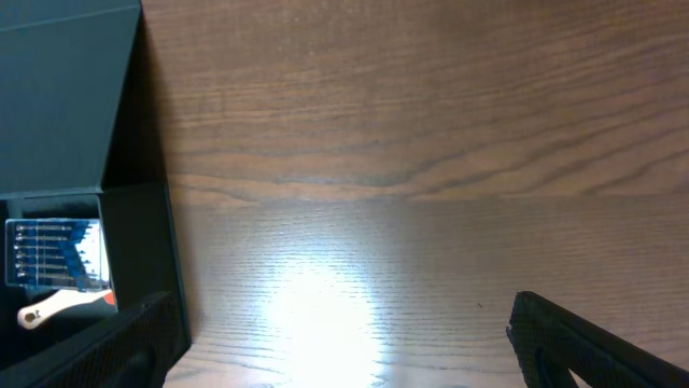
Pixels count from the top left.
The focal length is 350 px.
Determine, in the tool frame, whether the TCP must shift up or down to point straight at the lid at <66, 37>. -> In gripper coordinates, pointing straight at the lid at <66, 37> requires the gripper to move up.
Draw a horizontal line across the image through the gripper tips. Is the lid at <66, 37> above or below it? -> The lid at <66, 37> appears above the gripper tips in the image.
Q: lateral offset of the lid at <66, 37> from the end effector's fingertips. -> The lateral shift required before the jaws line up with the lid at <66, 37> is 266 millimetres to the left.
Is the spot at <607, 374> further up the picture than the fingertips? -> Nope.
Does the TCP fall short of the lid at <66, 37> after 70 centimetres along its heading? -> Nope
